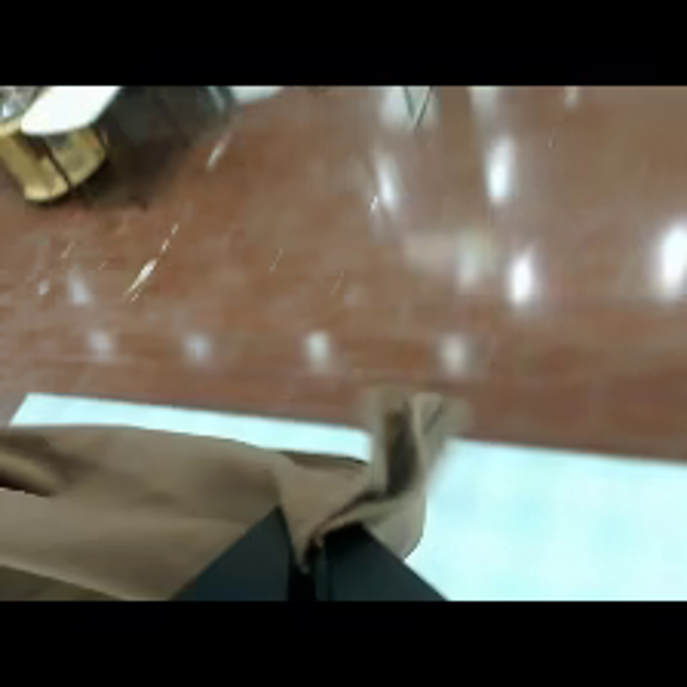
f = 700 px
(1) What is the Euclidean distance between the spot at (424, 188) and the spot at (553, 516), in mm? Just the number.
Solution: 546
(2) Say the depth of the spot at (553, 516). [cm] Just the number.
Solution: 66.8
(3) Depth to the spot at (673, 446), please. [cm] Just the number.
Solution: 67.2
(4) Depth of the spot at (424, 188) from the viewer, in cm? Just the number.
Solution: 102.3
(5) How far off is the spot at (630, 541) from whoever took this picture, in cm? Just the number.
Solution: 63.1
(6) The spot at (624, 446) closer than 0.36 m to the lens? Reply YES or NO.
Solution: NO
